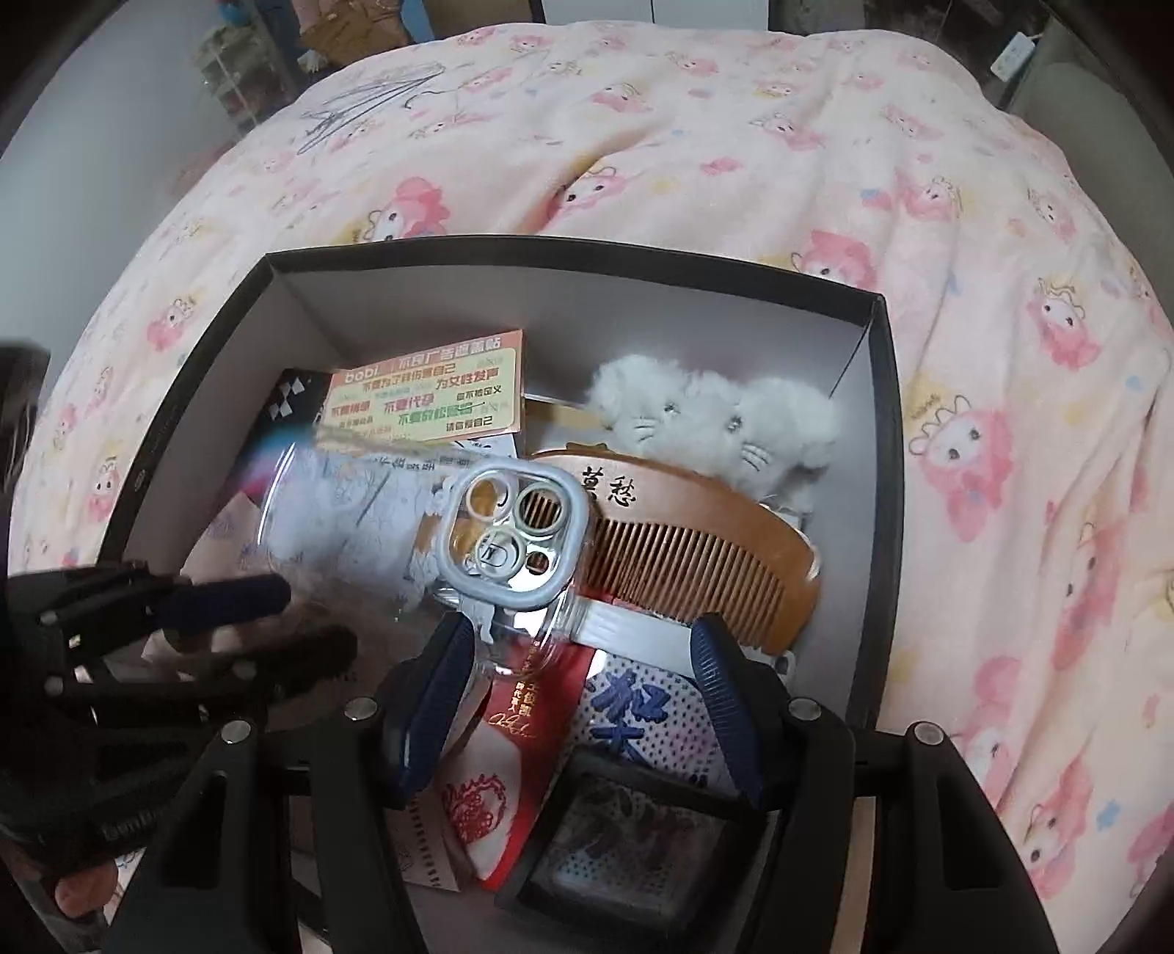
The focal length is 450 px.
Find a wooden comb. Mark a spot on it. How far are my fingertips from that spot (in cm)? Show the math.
Where the fingertips would meet: pixel (585, 625), depth ~ 12.9 cm
Wooden comb: pixel (698, 544), depth ~ 15.1 cm
Forward = object depth - fingertip depth = 15.1 - 12.9 = 2.2 cm
Right of the fingertips ~ 3.9 cm
Down from the fingertips ~ -2.2 cm
Distance = sqrt(forward**2 + right**2 + down**2) = sqrt(2.2**2 + 3.9**2 + (-2.2)**2) = 5.0 cm
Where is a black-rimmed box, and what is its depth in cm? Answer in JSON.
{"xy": [888, 412], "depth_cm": 10.7}
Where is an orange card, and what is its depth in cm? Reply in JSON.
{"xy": [434, 393], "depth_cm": 18.9}
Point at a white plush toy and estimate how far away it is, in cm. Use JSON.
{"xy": [720, 426], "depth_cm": 15.5}
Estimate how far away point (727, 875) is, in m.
0.110
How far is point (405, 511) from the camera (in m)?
0.164
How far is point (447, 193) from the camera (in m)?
0.257
